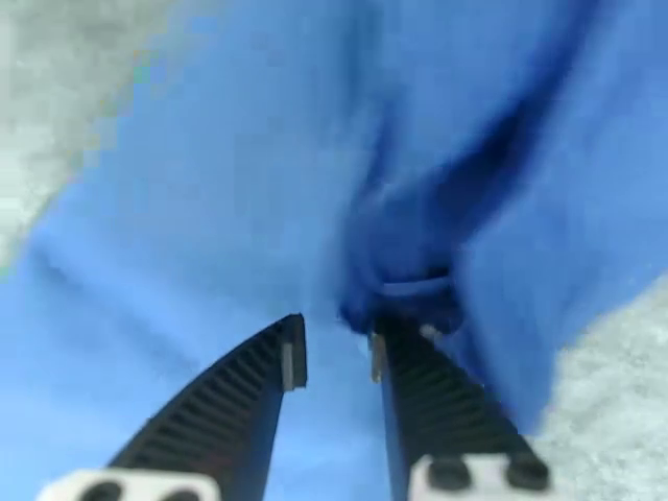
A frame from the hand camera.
How much distance separates the camera from pixel (82, 168)? I need it in inches. Digits only. Answer: 4.4
how far away is pixel (335, 121) from the camera in this shot
I need it in inches. Digits only. Answer: 4.4
Do you think pixel (531, 167) or pixel (435, 421) is closer to the camera? Answer: pixel (435, 421)
What's the distance to pixel (328, 192) from the camera position? I need it in inches. Digits only. Answer: 4.6
So how far away from us is pixel (218, 247) in this picture? I need it in inches. Digits only. Answer: 4.8
Checking: how far is pixel (288, 163) from my camera right now? I need it in inches. Digits only. Answer: 4.5
Distance, pixel (531, 167) to pixel (82, 168)? I need it in inches. Digits only. Answer: 4.2
Measure pixel (335, 121) to pixel (218, 247), straight line. I need it in inches. Digits only. Answer: 1.7
